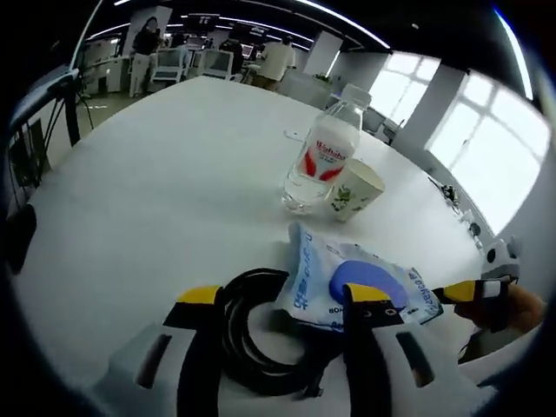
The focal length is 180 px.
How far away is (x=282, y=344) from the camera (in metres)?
0.126

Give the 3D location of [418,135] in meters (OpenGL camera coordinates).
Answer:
(2.153, 1.130, -2.194)

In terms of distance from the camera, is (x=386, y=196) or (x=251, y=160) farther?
(x=386, y=196)

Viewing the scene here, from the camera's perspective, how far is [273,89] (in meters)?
2.284

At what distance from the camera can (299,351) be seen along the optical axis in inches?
4.90

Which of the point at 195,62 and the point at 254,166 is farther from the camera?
the point at 195,62

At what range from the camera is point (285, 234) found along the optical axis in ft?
0.716

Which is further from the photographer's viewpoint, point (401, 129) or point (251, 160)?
point (401, 129)

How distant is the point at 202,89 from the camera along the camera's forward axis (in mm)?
538

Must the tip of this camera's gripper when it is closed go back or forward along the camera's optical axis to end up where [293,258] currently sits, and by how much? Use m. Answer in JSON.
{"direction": "forward", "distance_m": 0.033}

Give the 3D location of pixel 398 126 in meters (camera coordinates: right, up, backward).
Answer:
(2.055, 1.438, -2.597)

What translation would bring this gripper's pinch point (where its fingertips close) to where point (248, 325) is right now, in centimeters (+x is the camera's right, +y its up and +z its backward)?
(-2.7, -4.7, -0.1)

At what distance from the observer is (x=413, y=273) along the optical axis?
0.687 feet

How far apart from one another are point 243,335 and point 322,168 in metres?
0.179

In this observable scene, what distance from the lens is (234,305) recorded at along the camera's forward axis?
0.417 feet

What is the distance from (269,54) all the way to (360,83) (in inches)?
127.63

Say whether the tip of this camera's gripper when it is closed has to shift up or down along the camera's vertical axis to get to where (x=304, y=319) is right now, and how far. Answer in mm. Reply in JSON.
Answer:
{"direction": "down", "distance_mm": 36}

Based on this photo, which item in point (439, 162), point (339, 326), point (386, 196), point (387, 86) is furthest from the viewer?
point (387, 86)

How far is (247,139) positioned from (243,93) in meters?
0.437

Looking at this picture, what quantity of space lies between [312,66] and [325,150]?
19.109 feet

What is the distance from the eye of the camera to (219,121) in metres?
0.373

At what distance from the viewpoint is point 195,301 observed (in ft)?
0.279

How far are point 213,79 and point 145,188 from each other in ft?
2.758

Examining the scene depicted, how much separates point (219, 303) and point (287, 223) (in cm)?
15.0

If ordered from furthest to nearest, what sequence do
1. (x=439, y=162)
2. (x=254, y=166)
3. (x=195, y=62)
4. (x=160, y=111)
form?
(x=195, y=62) → (x=439, y=162) → (x=160, y=111) → (x=254, y=166)

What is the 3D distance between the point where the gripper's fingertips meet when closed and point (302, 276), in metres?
0.030

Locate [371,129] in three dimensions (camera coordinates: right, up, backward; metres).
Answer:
(1.450, 1.270, -2.606)
